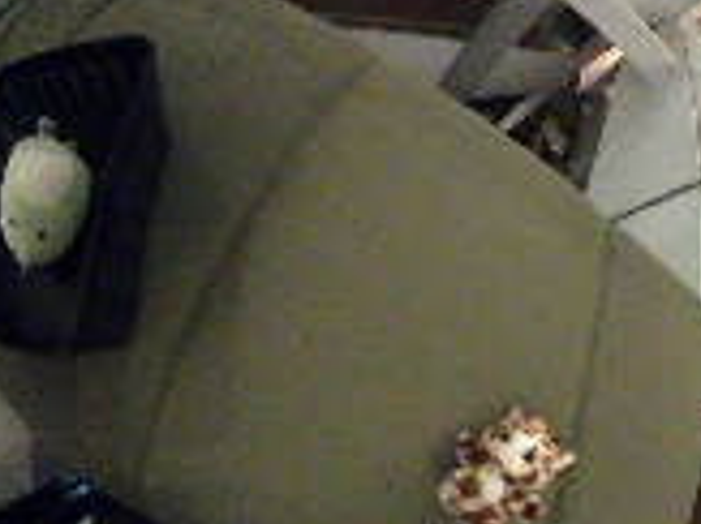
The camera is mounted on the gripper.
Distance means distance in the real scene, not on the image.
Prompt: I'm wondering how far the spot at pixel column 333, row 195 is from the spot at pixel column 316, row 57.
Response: 24.9 centimetres.

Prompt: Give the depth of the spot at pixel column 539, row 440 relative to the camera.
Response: 30.5 centimetres.

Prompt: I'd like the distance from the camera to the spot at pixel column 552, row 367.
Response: 40.9 centimetres.

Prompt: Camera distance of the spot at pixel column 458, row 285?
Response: 42.5 centimetres.

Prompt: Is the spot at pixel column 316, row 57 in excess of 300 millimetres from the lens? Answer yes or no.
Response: Yes.

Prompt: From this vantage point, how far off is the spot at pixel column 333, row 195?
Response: 43.6 centimetres.

